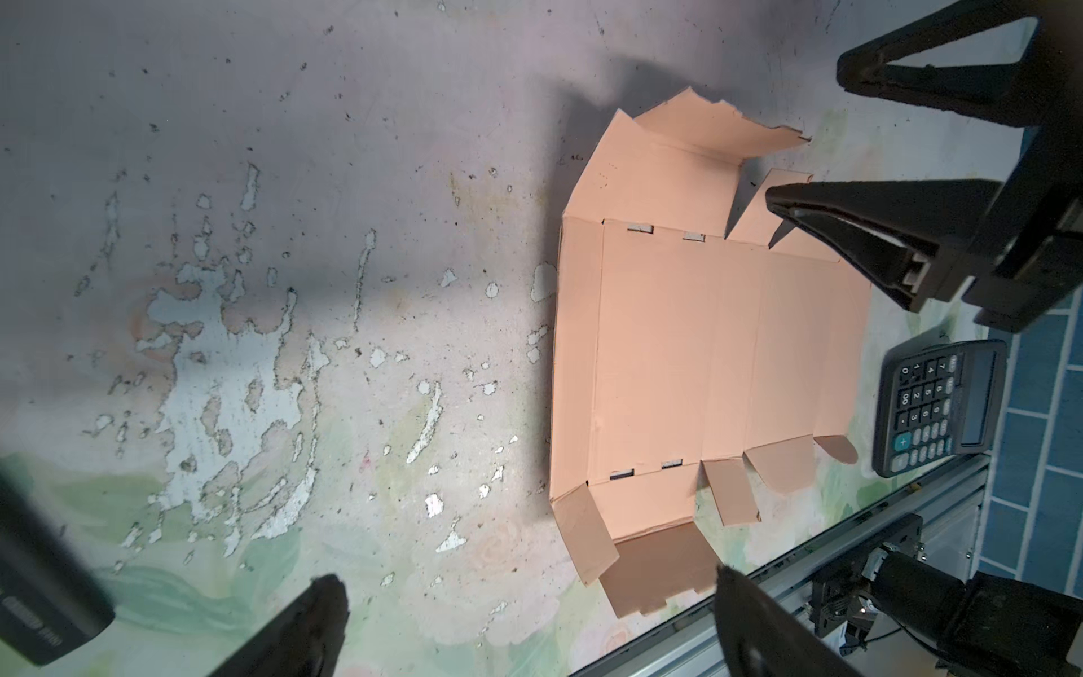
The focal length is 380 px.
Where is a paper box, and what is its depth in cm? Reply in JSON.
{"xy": [712, 330], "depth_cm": 26.2}
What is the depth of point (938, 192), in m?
0.159
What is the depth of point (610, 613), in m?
0.269
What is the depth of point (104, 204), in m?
0.131
